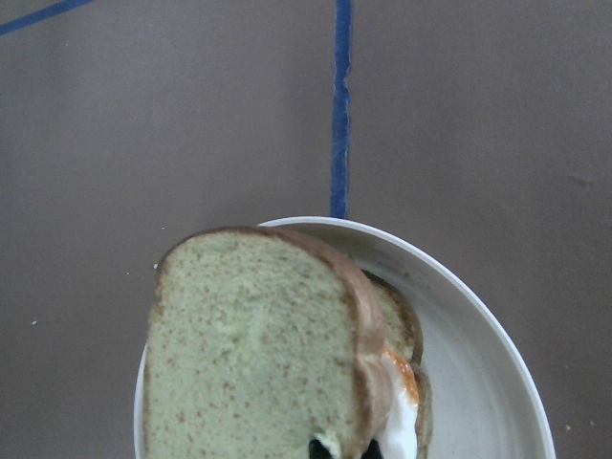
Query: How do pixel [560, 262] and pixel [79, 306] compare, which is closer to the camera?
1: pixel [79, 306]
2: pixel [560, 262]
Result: 2
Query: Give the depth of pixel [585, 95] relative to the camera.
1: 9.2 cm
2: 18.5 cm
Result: 2
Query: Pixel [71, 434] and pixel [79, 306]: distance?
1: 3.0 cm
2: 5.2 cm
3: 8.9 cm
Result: 3
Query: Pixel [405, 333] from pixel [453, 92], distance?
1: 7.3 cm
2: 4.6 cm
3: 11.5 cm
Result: 3
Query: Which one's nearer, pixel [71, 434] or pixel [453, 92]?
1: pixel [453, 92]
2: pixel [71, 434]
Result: 1
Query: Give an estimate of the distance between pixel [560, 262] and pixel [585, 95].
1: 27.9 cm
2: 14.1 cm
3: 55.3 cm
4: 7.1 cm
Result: 4
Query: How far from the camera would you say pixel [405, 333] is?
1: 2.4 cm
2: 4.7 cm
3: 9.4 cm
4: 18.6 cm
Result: 4
